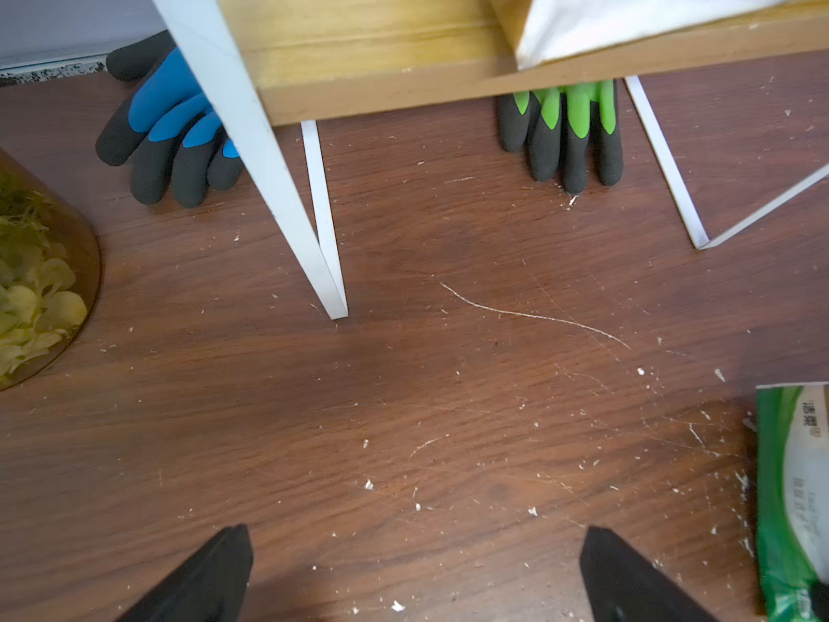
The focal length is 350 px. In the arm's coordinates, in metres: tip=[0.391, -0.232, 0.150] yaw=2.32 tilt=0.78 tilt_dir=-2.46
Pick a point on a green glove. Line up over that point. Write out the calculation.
Green glove: pixel (561, 134)
Where the gripper would land: (394, 490)
Gap right in the image ~ 0.129 m
Gap up in the image ~ 0.243 m
Image right, in the arm's axes = (cos(yaw), sin(yaw)) = (cos(2.32), sin(2.32)) = (-0.681, 0.732)
Image up, in the arm's axes = (-sin(yaw), cos(yaw)) = (-0.732, -0.681)
Move = gap right * image right + gap up * image up = 0.129 * (-0.681, 0.732) + 0.243 * (-0.732, -0.681) = (-0.266, -0.071) m
New position = tip + move = (0.391, -0.232) + (-0.266, -0.071) = (0.125, -0.303) m
Length of the move = sqrt((-0.266)**2 + (-0.071)**2) = 0.275 m
Lined up already (within 0.02 m)? 0.275 >= 0.02, so no
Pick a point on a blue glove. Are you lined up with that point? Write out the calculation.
Blue glove: pixel (168, 124)
Where the gripper would land: (394, 490)
Gap right in the image ~ -0.163 m
Gap up in the image ~ 0.229 m
Image right, in the arm's axes = (cos(yaw), sin(yaw)) = (cos(2.32), sin(2.32)) = (-0.681, 0.732)
Image up, in the arm's axes = (-sin(yaw), cos(yaw)) = (-0.732, -0.681)
Move = gap right * image right + gap up * image up = -0.163 * (-0.681, 0.732) + 0.229 * (-0.732, -0.681) = (-0.057, -0.275) m
New position = tip + move = (0.391, -0.232) + (-0.057, -0.275) = (0.334, -0.507) m
Length of the move = sqrt((-0.057)**2 + (-0.275)**2) = 0.281 m
Lined up (within 0.02 m)? 0.281 >= 0.02, so no
